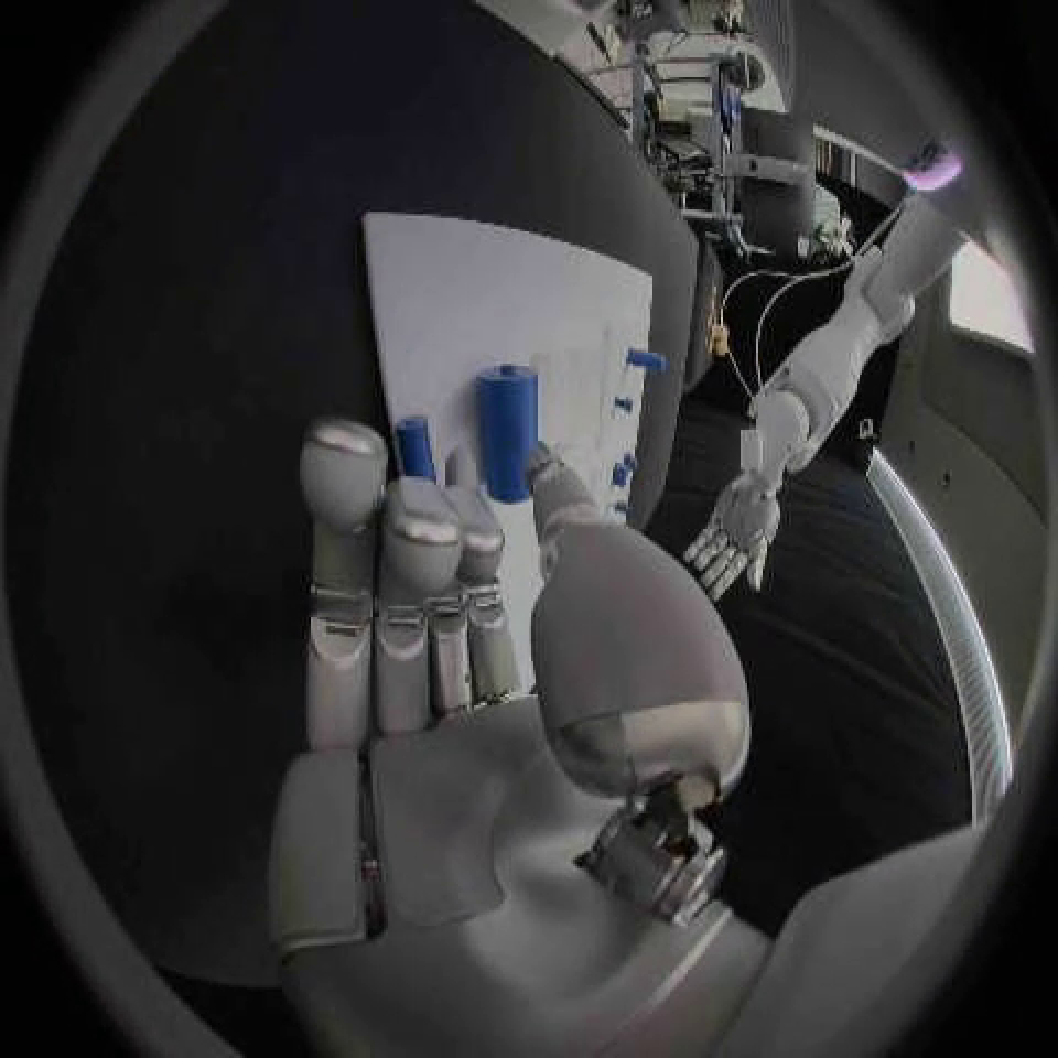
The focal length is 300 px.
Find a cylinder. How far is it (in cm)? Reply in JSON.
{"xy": [508, 406], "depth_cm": 14.7}
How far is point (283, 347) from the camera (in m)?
0.079
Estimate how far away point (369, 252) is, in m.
0.089
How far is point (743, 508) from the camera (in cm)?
37.4
